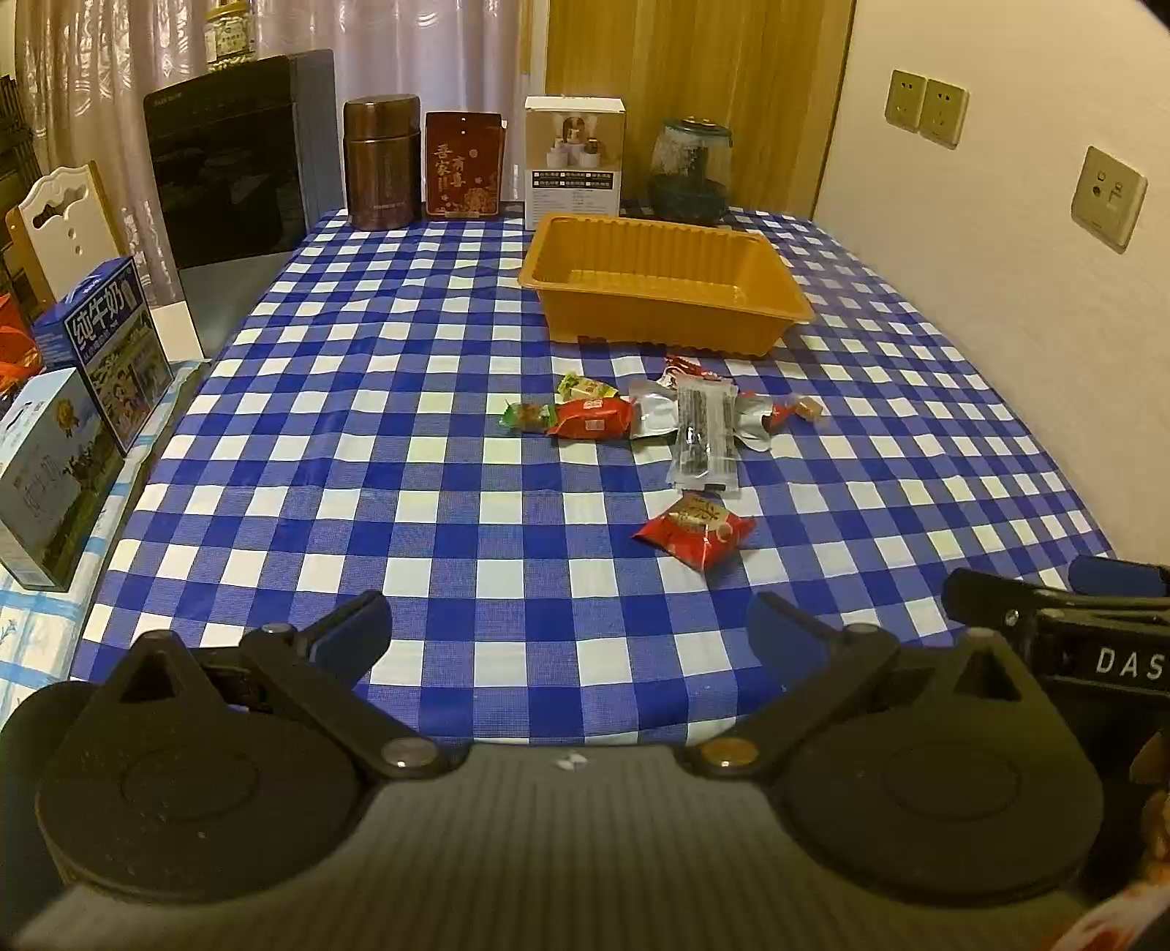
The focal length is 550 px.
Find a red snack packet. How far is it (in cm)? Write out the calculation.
Position in the image: (696, 529)
Edge pixels: (678, 559), (710, 500)
Size in the image = √((710 − 678)² + (559 − 500)²) = 67 px
True size ≈ 4.0 cm
Distance from the camera = focal length × true size / size in the image = 550 × 4.0 / 67 = 32.8 cm
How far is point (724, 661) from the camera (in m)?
0.28
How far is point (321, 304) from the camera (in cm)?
53.2
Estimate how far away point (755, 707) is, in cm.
25.7
